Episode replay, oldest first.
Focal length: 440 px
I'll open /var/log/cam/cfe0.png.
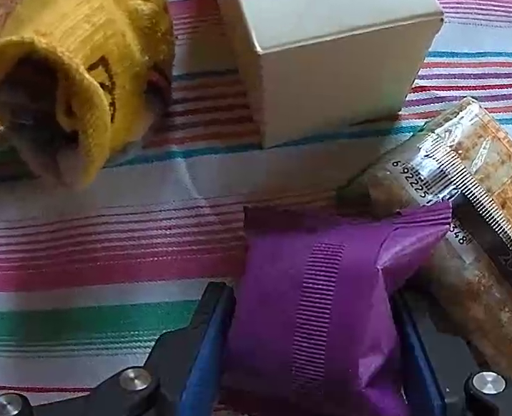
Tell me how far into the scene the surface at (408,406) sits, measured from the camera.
Around 8.7 cm.
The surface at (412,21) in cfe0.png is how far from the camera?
Around 10.5 cm.
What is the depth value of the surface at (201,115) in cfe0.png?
Around 15.9 cm.
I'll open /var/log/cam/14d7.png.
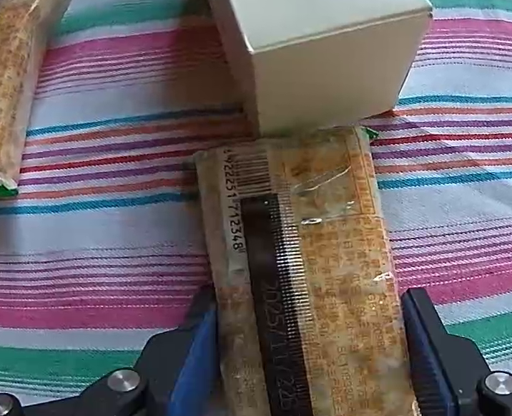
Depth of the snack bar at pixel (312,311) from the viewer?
Around 11.5 cm.
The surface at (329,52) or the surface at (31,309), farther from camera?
The surface at (31,309).
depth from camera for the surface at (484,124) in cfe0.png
Around 12.2 cm.
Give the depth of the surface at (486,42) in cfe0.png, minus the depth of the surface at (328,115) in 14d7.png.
2.2 cm.
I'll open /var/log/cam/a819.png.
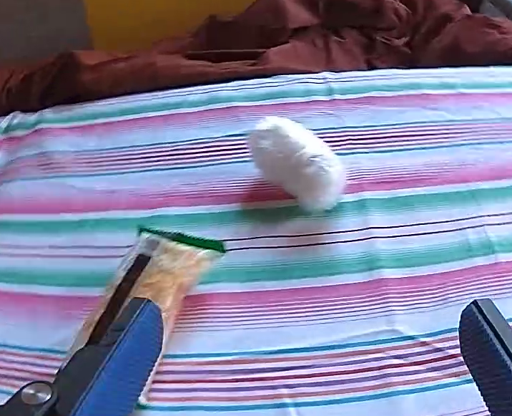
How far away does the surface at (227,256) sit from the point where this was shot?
Around 28.7 cm.
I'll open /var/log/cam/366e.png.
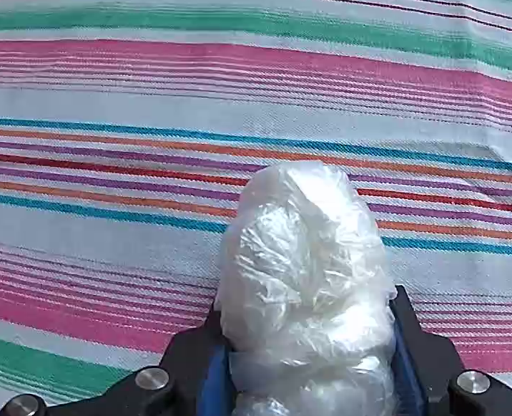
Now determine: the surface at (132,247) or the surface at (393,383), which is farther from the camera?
The surface at (132,247).
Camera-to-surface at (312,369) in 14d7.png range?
Around 10.9 cm.
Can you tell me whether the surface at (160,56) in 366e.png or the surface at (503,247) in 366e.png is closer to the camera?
The surface at (503,247) in 366e.png.
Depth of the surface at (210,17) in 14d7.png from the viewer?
Around 16.9 cm.
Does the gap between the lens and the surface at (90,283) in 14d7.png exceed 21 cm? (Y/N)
N.
